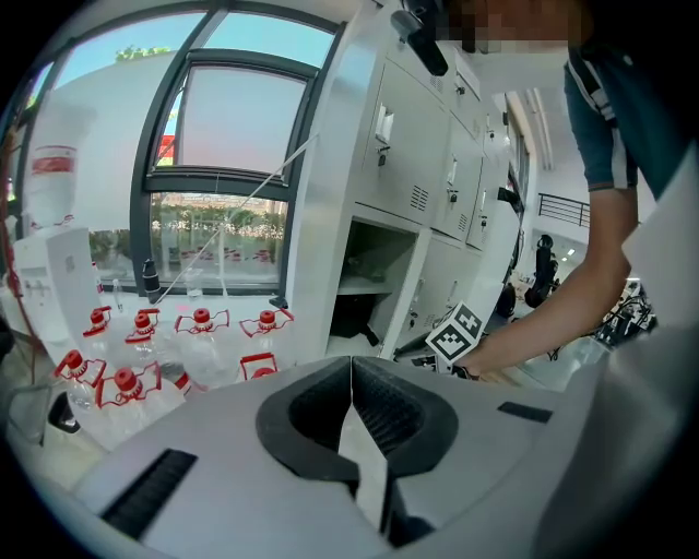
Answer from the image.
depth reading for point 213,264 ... 894 millimetres
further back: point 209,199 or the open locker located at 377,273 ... point 209,199
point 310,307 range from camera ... 544 millimetres
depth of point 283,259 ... 998 millimetres
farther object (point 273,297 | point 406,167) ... point 273,297
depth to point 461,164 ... 489 millimetres
